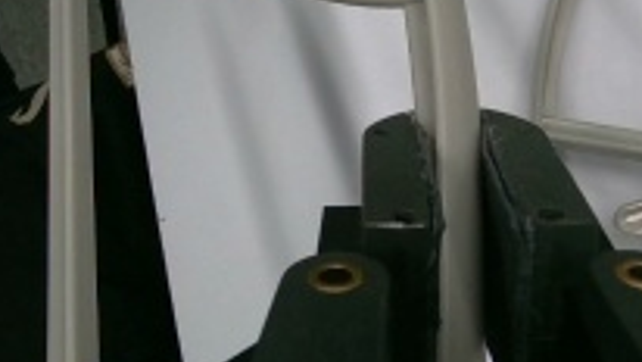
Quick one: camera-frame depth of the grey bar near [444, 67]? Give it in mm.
99 millimetres.
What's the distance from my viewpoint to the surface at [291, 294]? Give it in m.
0.070 metres.
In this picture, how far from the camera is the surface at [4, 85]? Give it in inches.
22.7 inches.
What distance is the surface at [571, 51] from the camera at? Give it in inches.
9.5 inches.
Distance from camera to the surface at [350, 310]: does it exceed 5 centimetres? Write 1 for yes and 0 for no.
1
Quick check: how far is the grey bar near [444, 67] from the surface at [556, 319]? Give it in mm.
42 millimetres.
